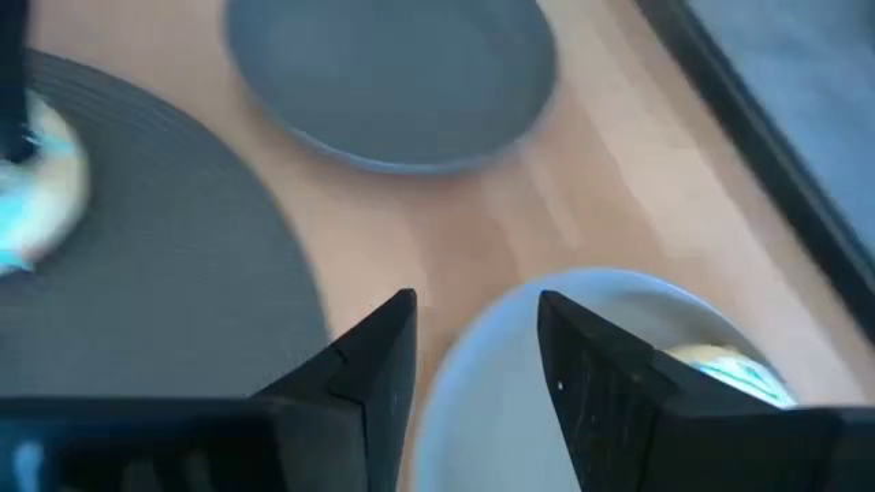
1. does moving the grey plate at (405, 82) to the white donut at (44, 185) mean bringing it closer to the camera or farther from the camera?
closer
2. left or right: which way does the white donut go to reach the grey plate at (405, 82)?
right
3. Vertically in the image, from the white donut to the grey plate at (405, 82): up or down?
up
